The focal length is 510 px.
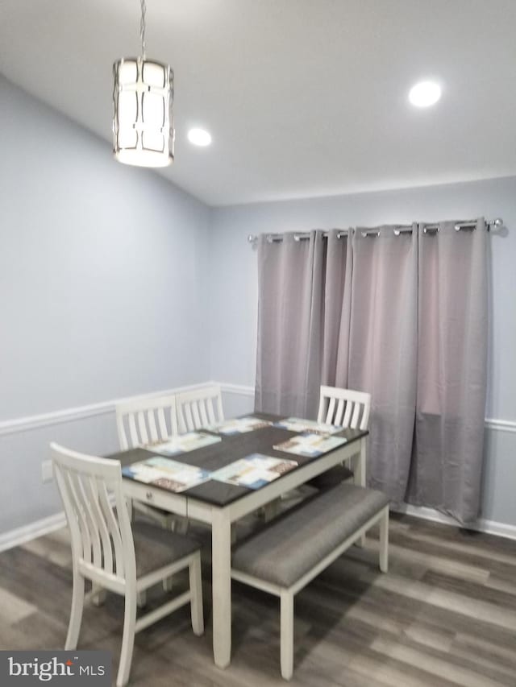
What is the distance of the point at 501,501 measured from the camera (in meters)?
3.21

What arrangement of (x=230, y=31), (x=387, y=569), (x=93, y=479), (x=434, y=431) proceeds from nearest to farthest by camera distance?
(x=93, y=479) < (x=230, y=31) < (x=387, y=569) < (x=434, y=431)

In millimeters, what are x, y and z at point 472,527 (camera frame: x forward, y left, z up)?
(3297, -1378, -1183)

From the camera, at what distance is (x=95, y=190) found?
11.2 feet

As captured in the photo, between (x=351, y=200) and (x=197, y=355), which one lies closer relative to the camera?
(x=351, y=200)

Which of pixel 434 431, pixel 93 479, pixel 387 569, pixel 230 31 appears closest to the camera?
pixel 93 479

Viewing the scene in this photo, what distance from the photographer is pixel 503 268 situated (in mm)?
3100

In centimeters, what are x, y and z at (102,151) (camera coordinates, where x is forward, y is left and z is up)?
(343, 104, 129)

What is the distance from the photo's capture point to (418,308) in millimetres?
3348

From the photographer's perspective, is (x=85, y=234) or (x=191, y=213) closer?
(x=85, y=234)

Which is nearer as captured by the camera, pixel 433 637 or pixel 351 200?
pixel 433 637

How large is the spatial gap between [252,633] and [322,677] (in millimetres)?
380

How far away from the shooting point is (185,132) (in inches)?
124

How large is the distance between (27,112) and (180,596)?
275 centimetres

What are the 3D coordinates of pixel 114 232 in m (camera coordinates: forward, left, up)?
(3.57, 1.00, 0.77)

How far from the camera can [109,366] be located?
3590mm

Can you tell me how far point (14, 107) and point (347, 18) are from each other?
1.96 metres

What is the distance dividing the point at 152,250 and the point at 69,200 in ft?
2.53

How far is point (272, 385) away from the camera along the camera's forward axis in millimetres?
4035

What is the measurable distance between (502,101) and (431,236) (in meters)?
1.03

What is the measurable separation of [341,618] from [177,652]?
0.76 meters

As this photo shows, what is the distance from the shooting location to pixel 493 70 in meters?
2.19

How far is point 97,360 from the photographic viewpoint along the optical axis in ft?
11.5
